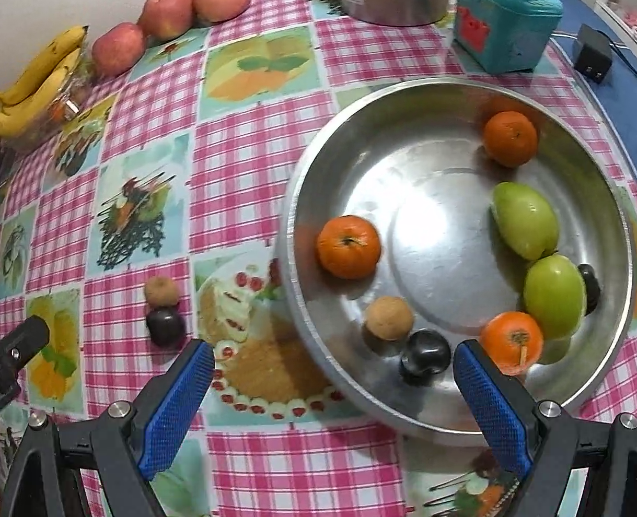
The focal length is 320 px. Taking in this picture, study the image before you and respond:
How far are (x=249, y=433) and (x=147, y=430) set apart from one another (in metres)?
0.133

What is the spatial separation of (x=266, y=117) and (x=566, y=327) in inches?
10.29

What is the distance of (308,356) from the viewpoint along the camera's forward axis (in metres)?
0.188

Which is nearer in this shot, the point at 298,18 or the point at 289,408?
the point at 289,408

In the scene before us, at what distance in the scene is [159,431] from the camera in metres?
0.068

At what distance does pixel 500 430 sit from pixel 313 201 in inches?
6.18

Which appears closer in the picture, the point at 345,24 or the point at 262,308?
the point at 262,308

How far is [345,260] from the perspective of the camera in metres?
0.173

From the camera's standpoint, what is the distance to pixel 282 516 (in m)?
0.153

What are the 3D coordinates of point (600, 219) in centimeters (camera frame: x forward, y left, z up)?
(15.8, -19.6, 2.7)

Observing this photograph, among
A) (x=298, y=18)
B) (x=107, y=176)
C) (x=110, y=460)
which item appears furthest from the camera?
(x=298, y=18)

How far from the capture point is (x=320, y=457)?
6.58 inches

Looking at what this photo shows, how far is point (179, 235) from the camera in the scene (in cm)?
22.7

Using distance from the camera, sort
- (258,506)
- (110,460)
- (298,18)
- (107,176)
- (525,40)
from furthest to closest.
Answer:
(298,18), (107,176), (525,40), (258,506), (110,460)

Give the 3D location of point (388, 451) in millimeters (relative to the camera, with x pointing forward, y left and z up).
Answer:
(161, -40, -114)

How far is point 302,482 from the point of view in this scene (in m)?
0.162

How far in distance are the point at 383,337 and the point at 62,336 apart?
28.4 cm

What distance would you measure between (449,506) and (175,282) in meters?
0.228

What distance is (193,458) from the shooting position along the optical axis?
0.178 meters

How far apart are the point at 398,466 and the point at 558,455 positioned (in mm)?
133

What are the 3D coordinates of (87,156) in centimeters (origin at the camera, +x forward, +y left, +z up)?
(28.1, 26.4, 11.4)

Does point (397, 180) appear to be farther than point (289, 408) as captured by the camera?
Yes

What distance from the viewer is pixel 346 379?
0.148 metres
